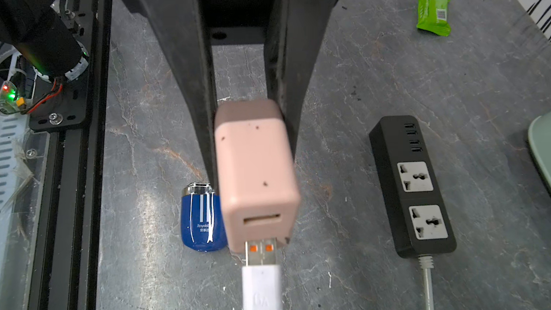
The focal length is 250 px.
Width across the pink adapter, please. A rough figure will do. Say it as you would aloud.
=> twenty-five millimetres
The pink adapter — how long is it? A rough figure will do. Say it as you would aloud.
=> forty-nine millimetres
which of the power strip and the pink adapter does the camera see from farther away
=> the power strip
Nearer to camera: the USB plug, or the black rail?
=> the USB plug
